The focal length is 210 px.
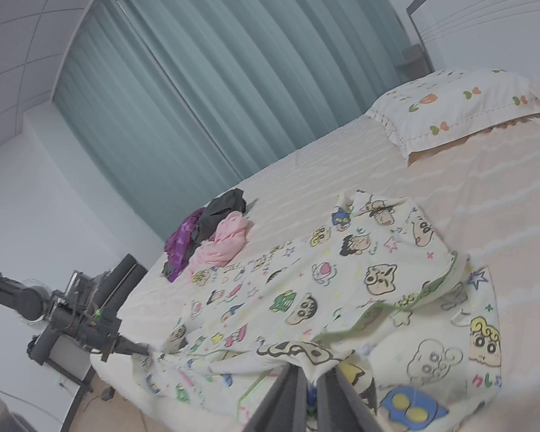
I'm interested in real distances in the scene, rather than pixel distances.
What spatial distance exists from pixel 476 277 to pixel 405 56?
1.56 meters

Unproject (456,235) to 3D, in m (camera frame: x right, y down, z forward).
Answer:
(0.237, 0.019, 0.211)

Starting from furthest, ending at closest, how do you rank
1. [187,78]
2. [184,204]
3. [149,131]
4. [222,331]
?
1. [184,204]
2. [149,131]
3. [187,78]
4. [222,331]

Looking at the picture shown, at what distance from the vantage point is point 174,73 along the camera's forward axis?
5.255 feet

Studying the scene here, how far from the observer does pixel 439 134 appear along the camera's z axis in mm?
369

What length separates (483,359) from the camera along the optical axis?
0.10 metres

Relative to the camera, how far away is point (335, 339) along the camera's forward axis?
200 millimetres

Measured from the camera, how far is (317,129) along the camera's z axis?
5.121ft

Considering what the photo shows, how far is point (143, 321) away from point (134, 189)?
2226 mm

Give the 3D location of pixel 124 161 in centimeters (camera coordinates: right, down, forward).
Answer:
(-166.0, -64.2, 224.0)

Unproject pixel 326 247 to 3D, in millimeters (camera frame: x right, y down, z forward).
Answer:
(97, 54, 360)

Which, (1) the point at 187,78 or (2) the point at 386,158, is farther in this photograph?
(1) the point at 187,78

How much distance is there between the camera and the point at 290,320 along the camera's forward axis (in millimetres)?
272

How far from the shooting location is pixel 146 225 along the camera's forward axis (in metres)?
2.76

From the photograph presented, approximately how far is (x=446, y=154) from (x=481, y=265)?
31.1cm

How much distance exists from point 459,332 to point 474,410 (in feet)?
0.23

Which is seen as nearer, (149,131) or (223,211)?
(223,211)

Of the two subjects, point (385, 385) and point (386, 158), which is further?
point (386, 158)

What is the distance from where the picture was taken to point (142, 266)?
2511mm

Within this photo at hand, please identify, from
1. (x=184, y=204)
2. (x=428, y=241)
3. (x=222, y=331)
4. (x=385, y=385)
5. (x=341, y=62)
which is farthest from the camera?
(x=184, y=204)

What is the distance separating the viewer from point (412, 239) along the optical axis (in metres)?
0.24

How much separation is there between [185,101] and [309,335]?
6.615ft

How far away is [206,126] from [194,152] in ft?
0.94
